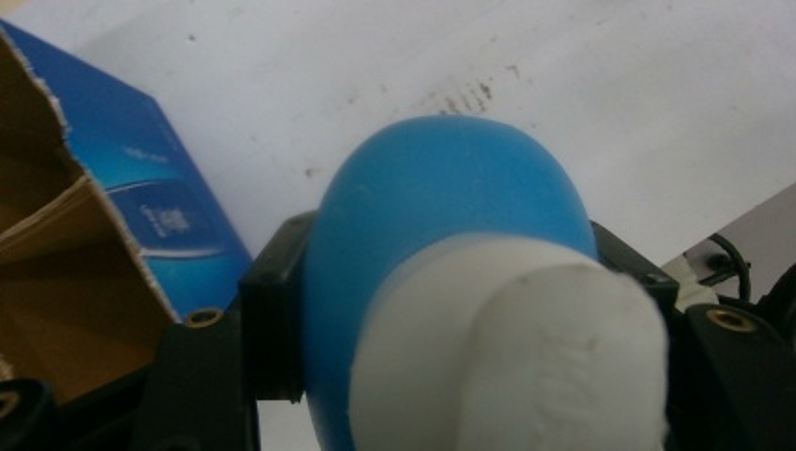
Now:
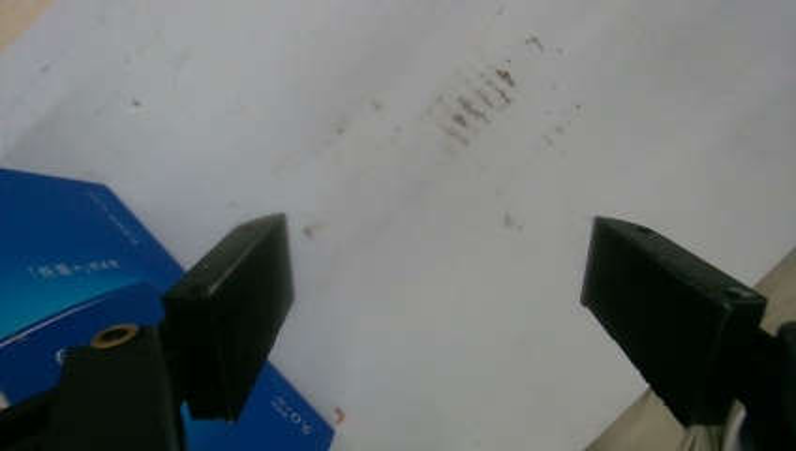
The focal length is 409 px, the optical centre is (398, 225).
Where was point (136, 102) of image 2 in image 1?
[192, 37]
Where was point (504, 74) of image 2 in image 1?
[485, 88]
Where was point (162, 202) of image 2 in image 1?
[197, 122]
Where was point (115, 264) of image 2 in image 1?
[165, 160]
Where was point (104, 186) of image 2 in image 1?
[152, 98]
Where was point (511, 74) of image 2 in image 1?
[490, 89]
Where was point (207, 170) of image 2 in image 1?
[239, 105]
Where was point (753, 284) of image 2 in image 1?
[625, 286]
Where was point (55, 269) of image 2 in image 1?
[134, 152]
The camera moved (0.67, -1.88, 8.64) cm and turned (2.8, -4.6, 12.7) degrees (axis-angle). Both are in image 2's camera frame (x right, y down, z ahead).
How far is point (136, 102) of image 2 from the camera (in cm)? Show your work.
In image 1: (192, 37)
Lens distortion: small
With the camera's turn undone = (192, 37) rotated by (-2.8, 4.6, -12.7) degrees = (203, 110)
Shift in x = 203 - 136 = 67 px
Pixels from centre = 203 - 398 = -195 px
Depth = (focal length * move right - pixels from centre * move ahead) / shift = (409 * 0.67 - (-195) * 8.64) / 67 = (274.03 - (-1684.8)) / 67 = 1958.83 / 67 = 29.2 cm
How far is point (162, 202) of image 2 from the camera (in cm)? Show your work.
In image 1: (197, 122)
Lens distortion: small
With the camera's turn undone = (197, 122) rotated by (-2.8, 4.6, -12.7) degrees = (223, 187)
Shift in x = 223 - 162 = 61 px
Pixels from centre = 223 - 398 = -175 px
Depth = (focal length * move right - pixels from centre * move ahead) / shift = (409 * 0.67 - (-175) * 8.64) / 61 = (274.03 - (-1512)) / 61 = 1786.03 / 61 = 29.3 cm
